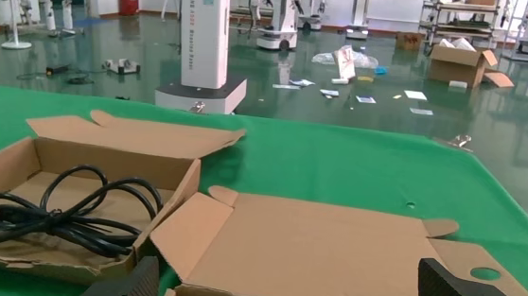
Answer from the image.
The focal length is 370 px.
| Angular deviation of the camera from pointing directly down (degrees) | 65 |
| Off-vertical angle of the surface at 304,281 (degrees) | 76 |
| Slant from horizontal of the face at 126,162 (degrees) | 85 |
